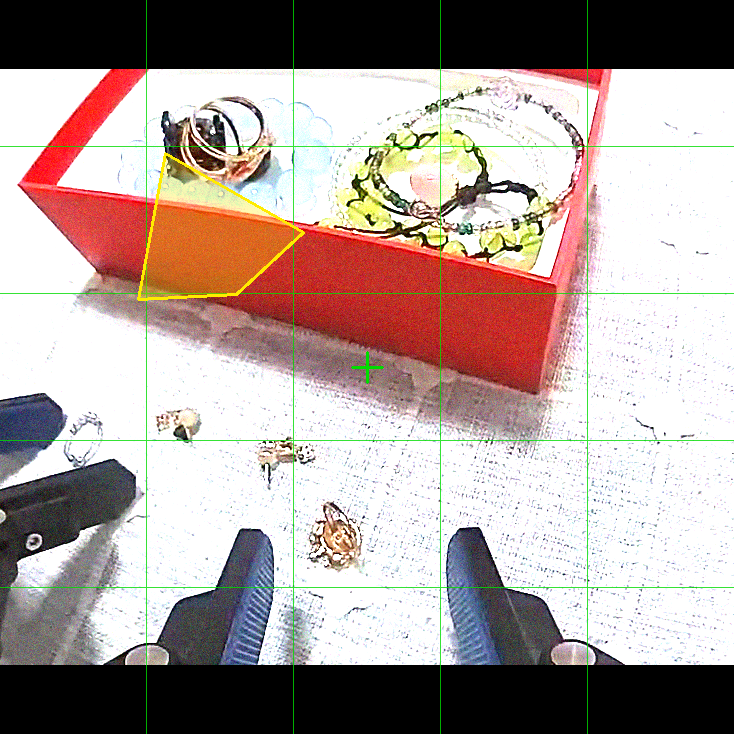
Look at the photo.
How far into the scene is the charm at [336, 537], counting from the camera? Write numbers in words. sixteen centimetres
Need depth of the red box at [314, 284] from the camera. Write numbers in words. sixteen centimetres
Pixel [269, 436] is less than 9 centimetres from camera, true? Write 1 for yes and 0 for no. 0
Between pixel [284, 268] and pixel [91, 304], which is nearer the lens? pixel [284, 268]
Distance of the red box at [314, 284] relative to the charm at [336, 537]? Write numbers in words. seven centimetres
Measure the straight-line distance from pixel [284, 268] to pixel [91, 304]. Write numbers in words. ten centimetres
